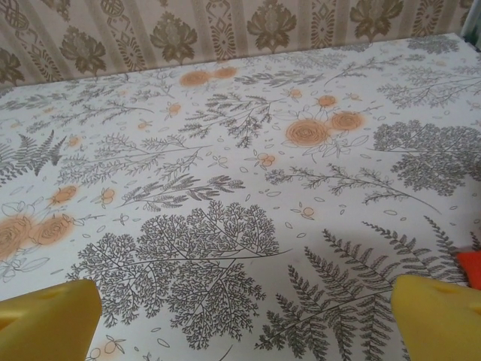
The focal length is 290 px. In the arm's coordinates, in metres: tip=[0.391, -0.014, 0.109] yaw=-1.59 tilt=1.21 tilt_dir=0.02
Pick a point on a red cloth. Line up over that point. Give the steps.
Red cloth: pixel (470, 259)
Spot straight below the gripper: below the picture
Error right in the picture ~ 0.126 m
Error up in the picture ~ 0.045 m
Picture right, in the arm's axes = (cos(yaw), sin(yaw)) = (cos(-1.59), sin(-1.59)) = (-0.019, -1.000)
Picture up, in the arm's axes = (-sin(yaw), cos(yaw)) = (1.000, -0.019)
Move = error right * picture right + error up * picture up = 0.126 * (-0.019, -1.000) + 0.045 * (1.000, -0.019) = (0.043, -0.127) m
Goal = tip + move = (0.391, -0.014) + (0.043, -0.127) = (0.434, -0.141) m
Distance to move = sqrt(0.043**2 + (-0.127)**2) = 0.134 m
Lined up to begin with (within 0.02 m)? 0.134 >= 0.02, so no
